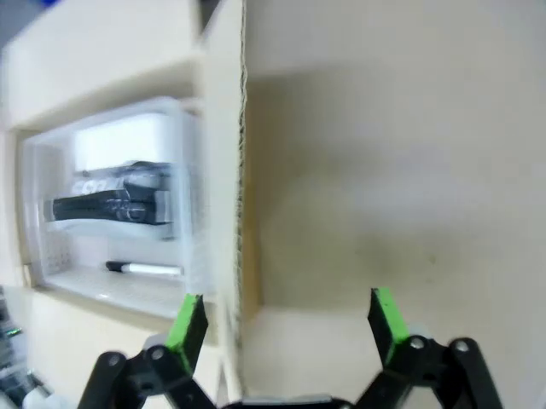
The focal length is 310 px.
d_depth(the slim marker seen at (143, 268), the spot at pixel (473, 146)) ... 13.7 cm.
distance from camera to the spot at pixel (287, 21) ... 29.7 cm.
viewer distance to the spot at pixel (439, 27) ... 25.0 cm.
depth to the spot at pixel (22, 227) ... 35.8 cm.
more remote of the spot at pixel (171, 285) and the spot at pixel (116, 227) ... The spot at pixel (171, 285).
